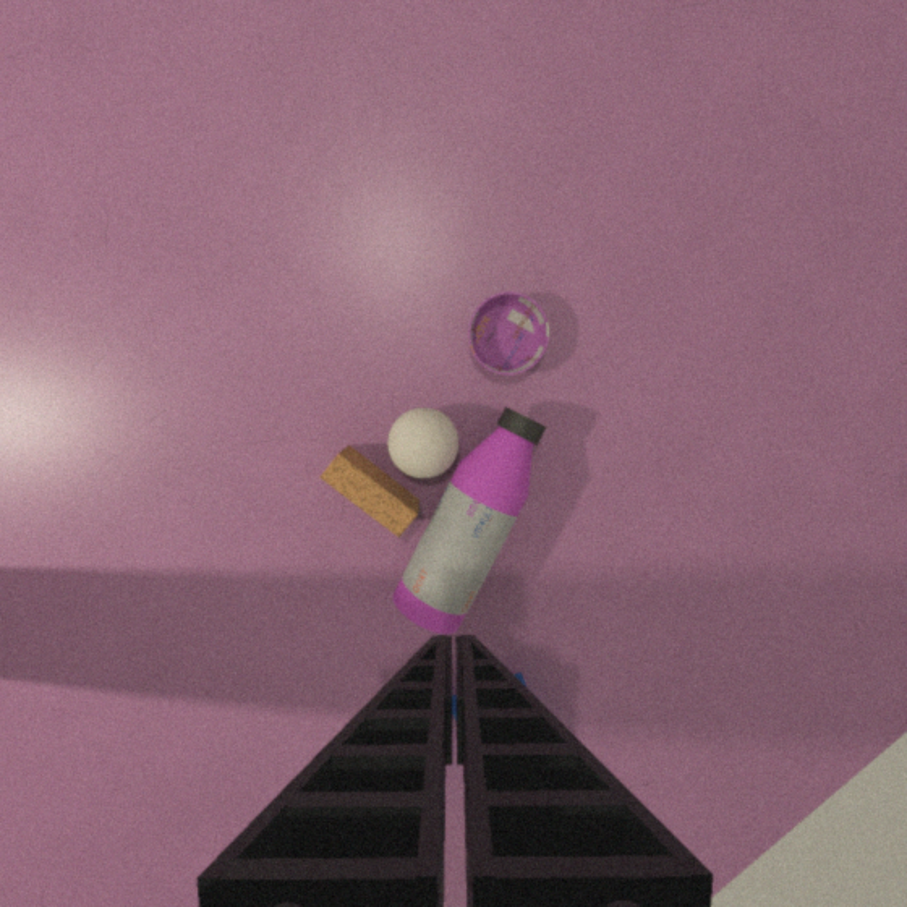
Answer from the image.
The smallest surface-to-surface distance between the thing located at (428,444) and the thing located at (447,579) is 4 mm.
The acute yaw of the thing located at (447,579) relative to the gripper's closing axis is 63 degrees.
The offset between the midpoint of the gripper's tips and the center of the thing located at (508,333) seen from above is 114 mm.
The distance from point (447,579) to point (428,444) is 85 mm.
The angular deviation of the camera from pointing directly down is 9 degrees.
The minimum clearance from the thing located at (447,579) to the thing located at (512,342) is 20 mm.
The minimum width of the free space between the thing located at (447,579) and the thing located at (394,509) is 11 mm.
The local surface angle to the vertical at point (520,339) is 90 degrees.
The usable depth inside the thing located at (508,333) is 15 mm.
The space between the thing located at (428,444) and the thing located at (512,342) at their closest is 40 mm.
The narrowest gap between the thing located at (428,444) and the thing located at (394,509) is 13 mm.
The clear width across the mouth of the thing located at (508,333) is 49 mm.
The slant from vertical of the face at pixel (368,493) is 90 degrees.
